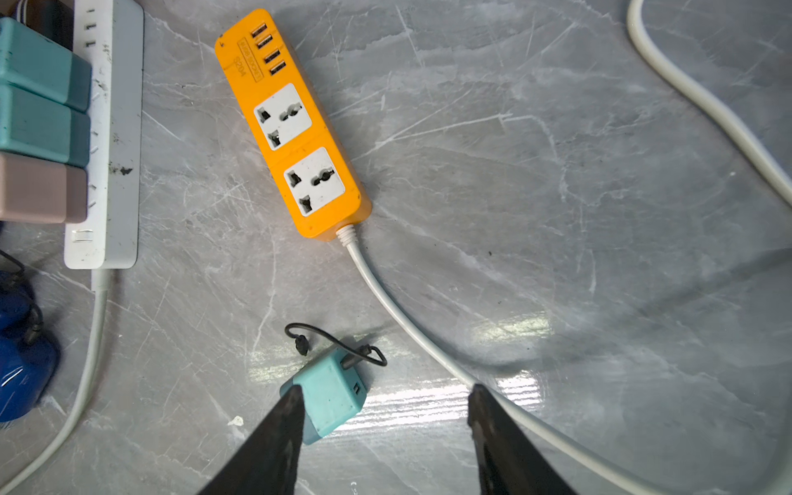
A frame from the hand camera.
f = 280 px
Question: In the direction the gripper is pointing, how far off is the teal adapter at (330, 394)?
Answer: roughly 2.3 in

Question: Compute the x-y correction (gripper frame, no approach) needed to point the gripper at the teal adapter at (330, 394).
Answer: left 1.5 in and down 3.1 in

